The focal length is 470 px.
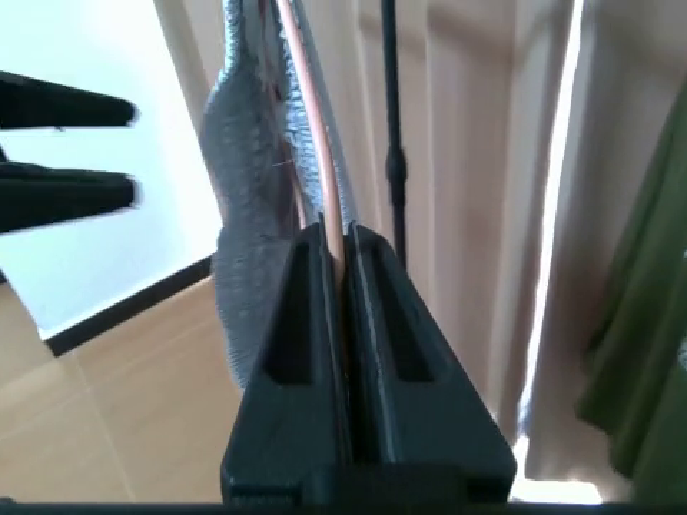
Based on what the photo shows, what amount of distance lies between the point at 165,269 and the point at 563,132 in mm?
1641

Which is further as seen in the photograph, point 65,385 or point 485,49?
point 65,385

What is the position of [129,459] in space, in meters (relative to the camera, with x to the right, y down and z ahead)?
(-0.611, 0.580, 1.274)

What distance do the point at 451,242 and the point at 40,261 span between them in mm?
1406

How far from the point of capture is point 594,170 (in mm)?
649

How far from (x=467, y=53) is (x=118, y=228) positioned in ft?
4.83

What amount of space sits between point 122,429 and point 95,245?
0.68 metres

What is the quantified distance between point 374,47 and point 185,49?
0.62 meters

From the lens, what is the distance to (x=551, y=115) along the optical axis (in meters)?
0.63

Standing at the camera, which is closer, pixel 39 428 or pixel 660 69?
pixel 660 69

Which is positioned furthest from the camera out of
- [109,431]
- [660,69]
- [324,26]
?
[109,431]

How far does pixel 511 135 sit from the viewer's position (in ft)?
2.19

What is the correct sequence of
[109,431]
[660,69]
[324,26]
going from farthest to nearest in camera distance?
[109,431] > [324,26] > [660,69]

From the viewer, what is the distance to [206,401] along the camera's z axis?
4.622 ft

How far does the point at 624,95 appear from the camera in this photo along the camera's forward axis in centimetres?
58.5

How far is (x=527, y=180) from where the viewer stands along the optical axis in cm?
70.0

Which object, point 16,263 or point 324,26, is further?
point 16,263

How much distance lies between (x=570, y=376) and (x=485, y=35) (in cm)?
62.0

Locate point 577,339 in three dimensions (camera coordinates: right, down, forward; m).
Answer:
(0.394, 0.140, 0.820)

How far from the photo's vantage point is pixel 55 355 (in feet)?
5.42

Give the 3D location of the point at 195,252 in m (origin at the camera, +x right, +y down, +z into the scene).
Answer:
(-0.639, -0.021, 1.961)

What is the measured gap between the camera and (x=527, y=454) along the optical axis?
1.10 metres

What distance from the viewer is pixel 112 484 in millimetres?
1219
